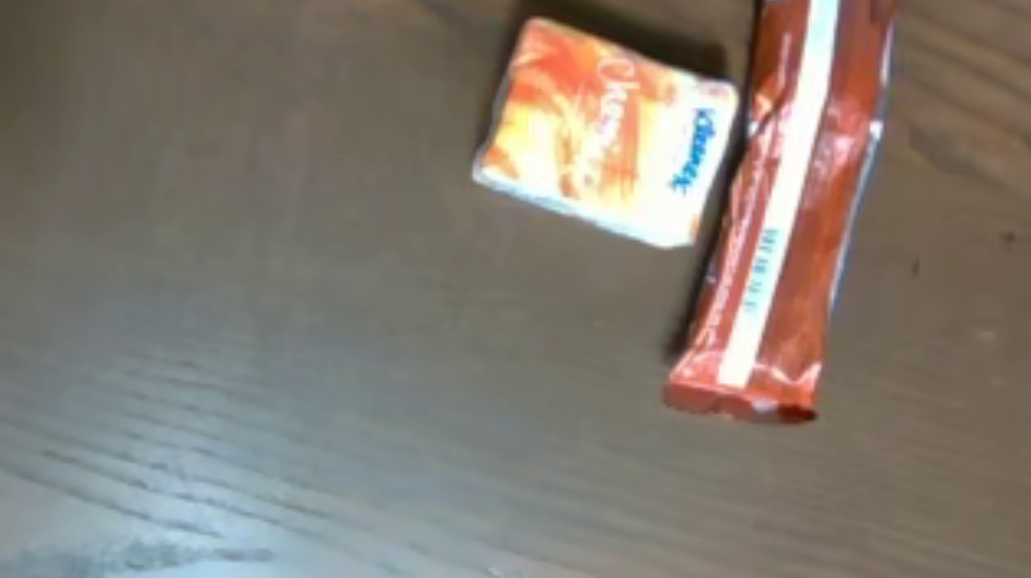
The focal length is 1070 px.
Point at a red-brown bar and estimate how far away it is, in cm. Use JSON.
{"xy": [789, 165], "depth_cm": 34.6}
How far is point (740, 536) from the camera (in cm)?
37.9
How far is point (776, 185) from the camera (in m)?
0.347
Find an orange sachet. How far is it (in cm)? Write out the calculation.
Pixel: (605, 129)
Edge pixels: (498, 96), (718, 173)
Apparent span = √((718 − 498)² + (173 − 96)²) = 233 px
Real span ≈ 7.4 cm
Depth = focal length × real span ÷ apparent span = 1070 × 7.4 ÷ 233 = 34.0 cm
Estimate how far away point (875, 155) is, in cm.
37.8
